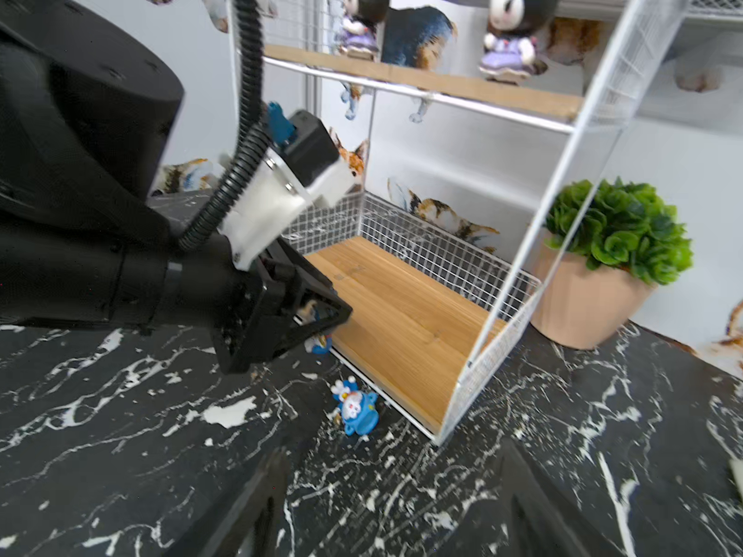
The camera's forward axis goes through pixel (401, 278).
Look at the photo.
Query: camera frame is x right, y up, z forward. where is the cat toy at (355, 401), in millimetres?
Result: (-33, -95, 268)
